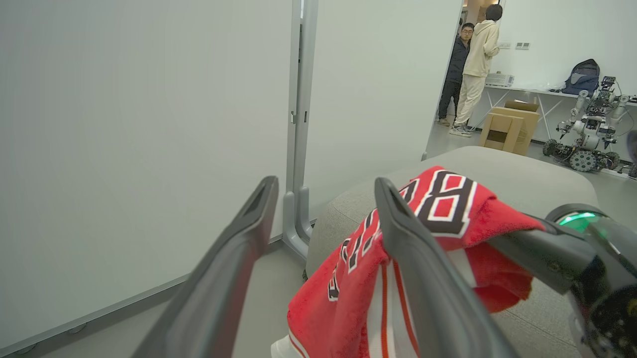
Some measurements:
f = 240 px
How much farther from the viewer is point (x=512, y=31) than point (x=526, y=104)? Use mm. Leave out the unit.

409

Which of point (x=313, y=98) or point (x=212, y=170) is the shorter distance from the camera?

point (x=212, y=170)

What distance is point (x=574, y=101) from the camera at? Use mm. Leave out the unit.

2811

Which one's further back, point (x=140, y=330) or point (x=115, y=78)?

point (x=140, y=330)

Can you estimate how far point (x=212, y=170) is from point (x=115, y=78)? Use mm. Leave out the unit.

261

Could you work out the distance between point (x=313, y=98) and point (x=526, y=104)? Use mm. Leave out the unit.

3175

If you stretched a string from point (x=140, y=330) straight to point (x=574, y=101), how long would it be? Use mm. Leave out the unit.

4388

